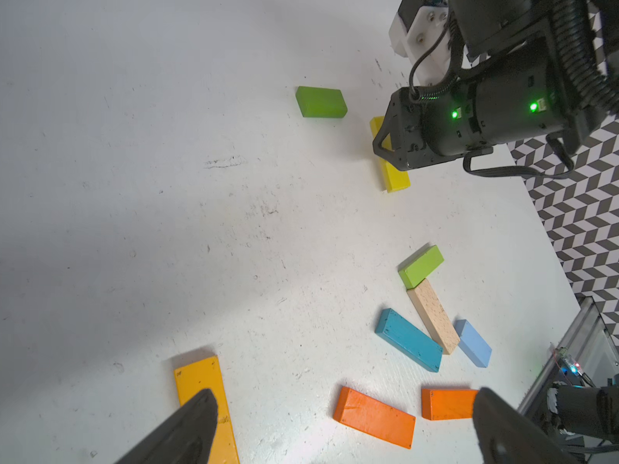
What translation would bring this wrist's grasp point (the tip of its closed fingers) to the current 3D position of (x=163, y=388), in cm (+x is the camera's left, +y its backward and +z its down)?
(11.5, -10.3, 5.2)

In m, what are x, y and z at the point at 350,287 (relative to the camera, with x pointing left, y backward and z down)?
(-0.047, -0.285, 0.059)

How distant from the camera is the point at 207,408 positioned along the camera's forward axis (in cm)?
8.6

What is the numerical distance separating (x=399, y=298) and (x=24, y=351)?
1.043ft

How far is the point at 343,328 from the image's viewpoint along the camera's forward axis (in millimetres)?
267

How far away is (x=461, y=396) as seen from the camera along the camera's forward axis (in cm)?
28.9

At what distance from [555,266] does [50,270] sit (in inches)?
30.08

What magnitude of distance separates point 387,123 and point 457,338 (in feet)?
0.85

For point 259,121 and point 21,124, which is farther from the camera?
point 259,121

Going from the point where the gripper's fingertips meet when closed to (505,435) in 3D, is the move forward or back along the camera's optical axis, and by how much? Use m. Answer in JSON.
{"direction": "back", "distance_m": 0.026}

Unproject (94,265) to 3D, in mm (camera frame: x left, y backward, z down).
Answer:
(156, -203, 24)

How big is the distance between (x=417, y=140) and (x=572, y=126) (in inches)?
4.45

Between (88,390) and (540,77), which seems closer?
(540,77)

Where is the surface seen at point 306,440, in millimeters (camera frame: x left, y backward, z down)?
(2, -220, 172)

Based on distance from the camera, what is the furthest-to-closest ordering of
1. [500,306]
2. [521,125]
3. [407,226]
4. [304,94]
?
1. [500,306]
2. [407,226]
3. [304,94]
4. [521,125]

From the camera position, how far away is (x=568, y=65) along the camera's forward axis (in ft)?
0.46

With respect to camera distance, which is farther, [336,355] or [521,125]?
[336,355]

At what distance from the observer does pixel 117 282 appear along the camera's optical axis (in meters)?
0.20

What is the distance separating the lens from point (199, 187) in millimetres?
252

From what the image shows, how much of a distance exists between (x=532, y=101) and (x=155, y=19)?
34.4cm

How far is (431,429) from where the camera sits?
0.27 metres

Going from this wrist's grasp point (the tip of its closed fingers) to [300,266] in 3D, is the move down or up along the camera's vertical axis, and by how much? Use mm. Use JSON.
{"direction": "up", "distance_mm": 21}

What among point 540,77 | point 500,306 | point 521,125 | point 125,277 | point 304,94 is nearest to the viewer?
point 540,77

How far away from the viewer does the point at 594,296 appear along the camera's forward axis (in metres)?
0.51

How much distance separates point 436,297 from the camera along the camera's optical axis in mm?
315

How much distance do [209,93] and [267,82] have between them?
7.4 cm

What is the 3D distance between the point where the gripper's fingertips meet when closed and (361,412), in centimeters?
18.3
